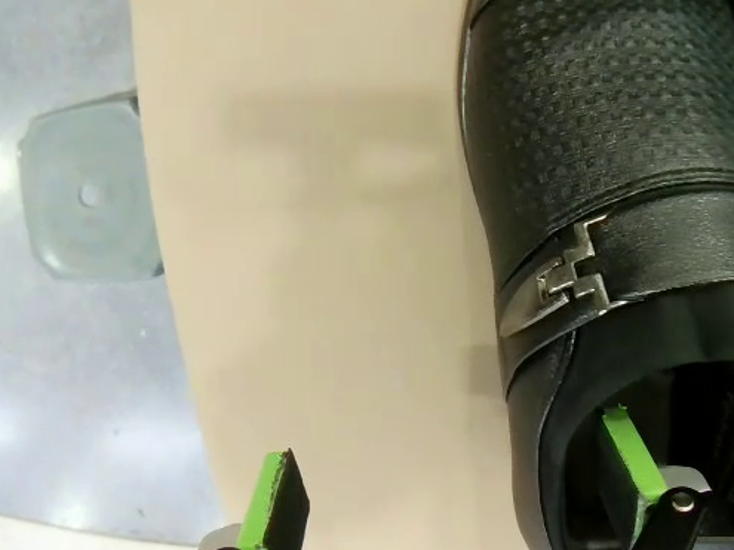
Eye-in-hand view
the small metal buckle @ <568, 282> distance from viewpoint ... 0.123 m
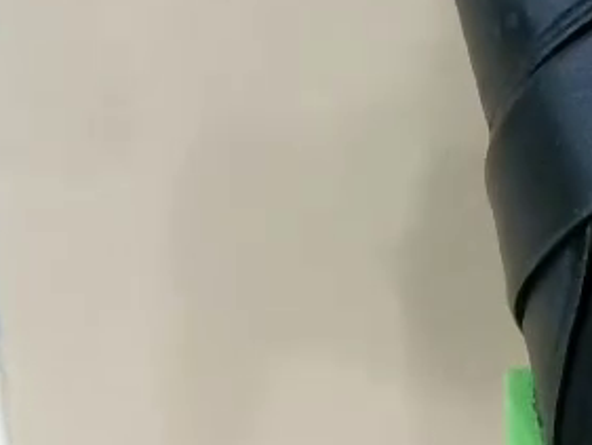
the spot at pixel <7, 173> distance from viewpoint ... 0.472 m
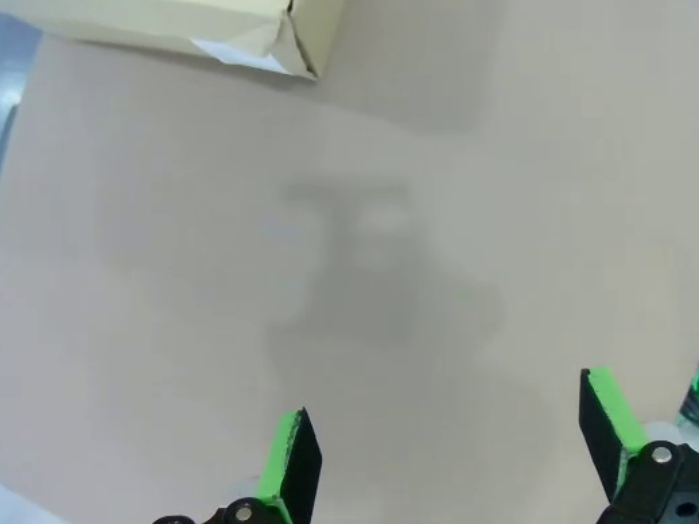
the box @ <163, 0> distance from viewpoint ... 0.196 m
